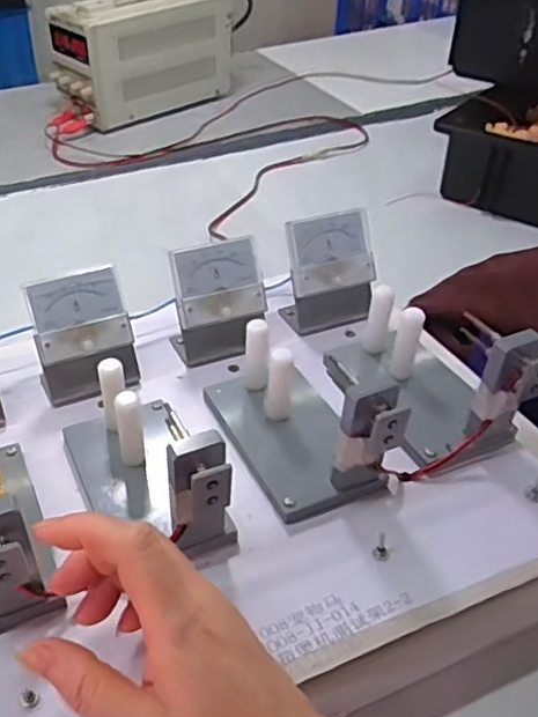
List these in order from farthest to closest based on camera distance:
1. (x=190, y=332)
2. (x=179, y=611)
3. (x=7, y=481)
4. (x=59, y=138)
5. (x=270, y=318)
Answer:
(x=59, y=138)
(x=270, y=318)
(x=190, y=332)
(x=7, y=481)
(x=179, y=611)

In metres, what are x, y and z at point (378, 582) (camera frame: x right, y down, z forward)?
(0.057, 0.119, 0.354)

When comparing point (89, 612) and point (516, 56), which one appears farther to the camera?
point (516, 56)

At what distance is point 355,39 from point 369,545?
1879 millimetres

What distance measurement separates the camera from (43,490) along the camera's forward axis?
1.275ft

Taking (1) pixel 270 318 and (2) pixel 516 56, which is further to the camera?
(2) pixel 516 56

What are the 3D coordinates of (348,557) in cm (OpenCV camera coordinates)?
(4.3, 10.9, 36.5)

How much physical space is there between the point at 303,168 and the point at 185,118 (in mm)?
264

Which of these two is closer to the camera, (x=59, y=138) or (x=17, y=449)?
(x=17, y=449)

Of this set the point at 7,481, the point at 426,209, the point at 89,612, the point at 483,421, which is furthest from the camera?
the point at 426,209

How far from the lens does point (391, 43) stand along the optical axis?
1.868m

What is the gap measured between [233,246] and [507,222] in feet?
1.532

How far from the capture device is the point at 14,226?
0.784 metres

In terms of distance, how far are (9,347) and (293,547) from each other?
0.890 feet

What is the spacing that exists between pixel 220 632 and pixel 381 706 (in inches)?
6.27

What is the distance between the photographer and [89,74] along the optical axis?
96.1cm

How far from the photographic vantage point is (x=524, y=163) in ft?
2.583

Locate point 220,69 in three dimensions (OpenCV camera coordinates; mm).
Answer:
(-82, -459, 1103)

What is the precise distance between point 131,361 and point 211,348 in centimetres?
5.9

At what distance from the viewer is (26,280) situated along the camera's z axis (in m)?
0.706

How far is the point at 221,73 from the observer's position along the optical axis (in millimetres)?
1106

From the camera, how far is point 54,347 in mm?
434

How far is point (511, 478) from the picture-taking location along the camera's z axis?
41.6cm
